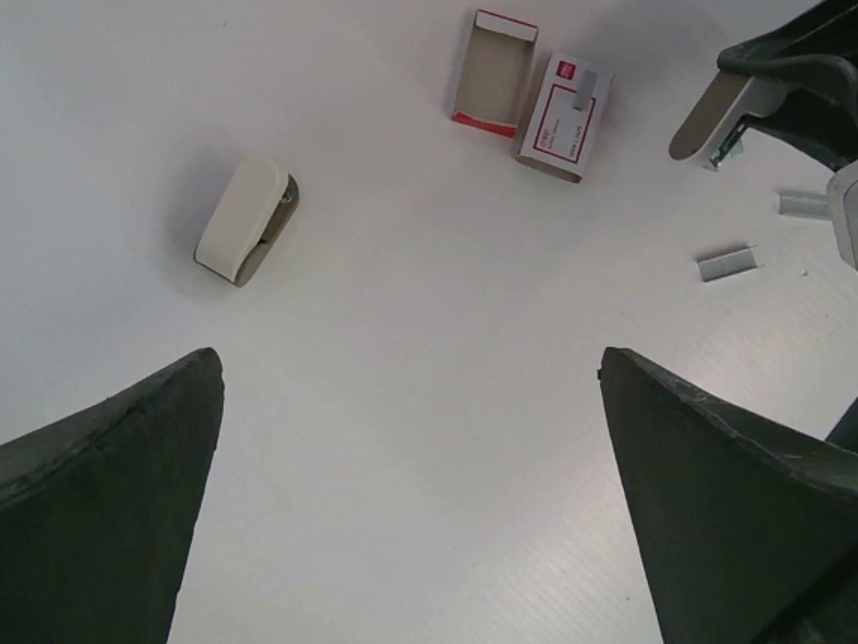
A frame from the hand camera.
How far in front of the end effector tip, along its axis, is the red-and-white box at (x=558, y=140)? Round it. roughly 21 cm
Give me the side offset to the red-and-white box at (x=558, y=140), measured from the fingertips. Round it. right: 8 cm
